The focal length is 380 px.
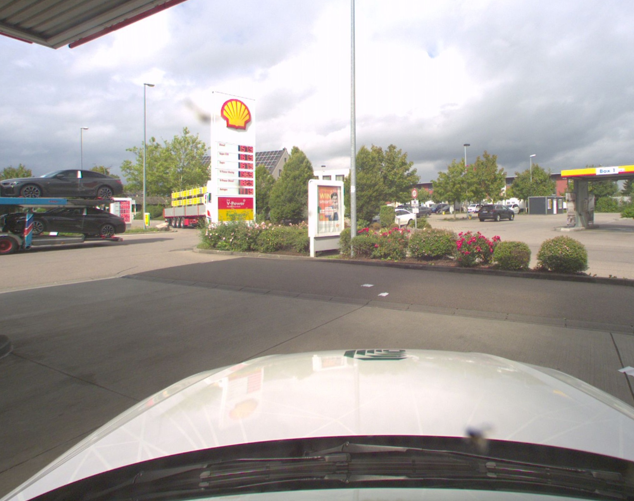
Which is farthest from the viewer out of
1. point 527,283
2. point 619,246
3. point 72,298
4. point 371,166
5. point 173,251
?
point 371,166

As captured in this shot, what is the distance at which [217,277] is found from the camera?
9.74 metres

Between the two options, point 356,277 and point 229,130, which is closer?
point 356,277

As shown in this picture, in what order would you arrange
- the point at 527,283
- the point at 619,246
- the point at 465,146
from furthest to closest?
the point at 465,146 → the point at 619,246 → the point at 527,283

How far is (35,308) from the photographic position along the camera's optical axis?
23.9 ft

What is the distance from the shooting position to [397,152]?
31798 mm

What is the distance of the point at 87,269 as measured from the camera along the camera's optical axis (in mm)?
12258

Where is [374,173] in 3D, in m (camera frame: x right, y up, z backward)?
(4.19, 5.45, -26.28)

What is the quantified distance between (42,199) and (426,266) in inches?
665

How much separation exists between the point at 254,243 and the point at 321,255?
289 centimetres

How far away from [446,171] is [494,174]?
629 cm

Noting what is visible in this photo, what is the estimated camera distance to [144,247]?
64.6 ft

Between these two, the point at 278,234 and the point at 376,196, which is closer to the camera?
the point at 278,234

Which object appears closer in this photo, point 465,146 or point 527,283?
point 527,283

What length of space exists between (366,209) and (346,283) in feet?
60.8

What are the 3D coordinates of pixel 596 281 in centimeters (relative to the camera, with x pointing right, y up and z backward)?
(566, -64, -700)

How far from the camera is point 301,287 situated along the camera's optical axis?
7953 mm

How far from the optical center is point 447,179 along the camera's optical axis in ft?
117

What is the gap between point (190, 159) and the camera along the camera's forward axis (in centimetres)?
6538

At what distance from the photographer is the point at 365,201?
26.2 metres

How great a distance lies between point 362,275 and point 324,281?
1130 millimetres

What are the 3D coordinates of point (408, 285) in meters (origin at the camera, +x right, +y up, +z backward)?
(1.90, -0.70, -7.63)

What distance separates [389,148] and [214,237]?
20.7 meters
